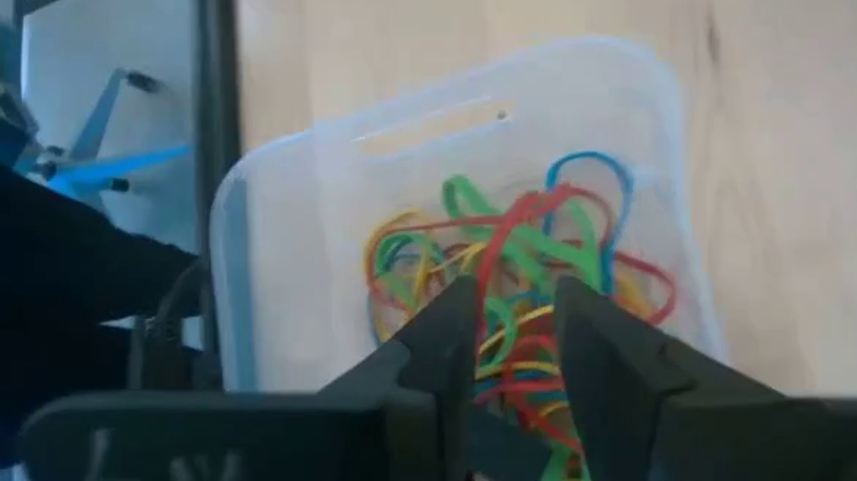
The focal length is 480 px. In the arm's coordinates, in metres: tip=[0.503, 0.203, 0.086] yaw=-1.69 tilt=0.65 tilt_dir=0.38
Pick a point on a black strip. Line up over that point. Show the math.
Black strip: pixel (215, 5)
Spot straight below the gripper: (567, 317)
Gap right in the image ≈ -0.185 m
Gap up in the image ≈ 0.173 m
Image right, in the arm's axes = (cos(yaw), sin(yaw)) = (cos(-1.69), sin(-1.69)) = (-0.119, -0.993)
Image up, in the arm's axes = (-sin(yaw), cos(yaw)) = (0.993, -0.119)
Move = gap right * image right + gap up * image up = -0.185 * (-0.119, -0.993) + 0.173 * (0.993, -0.119) = (0.194, 0.163) m
Goal = tip + move = (0.503, 0.203) + (0.194, 0.163) = (0.697, 0.366) m
Length of the move = sqrt(0.194^2 + 0.163^2) = 0.253 m
Lined up already (within 0.02 m)? 0.253 >= 0.02, so no
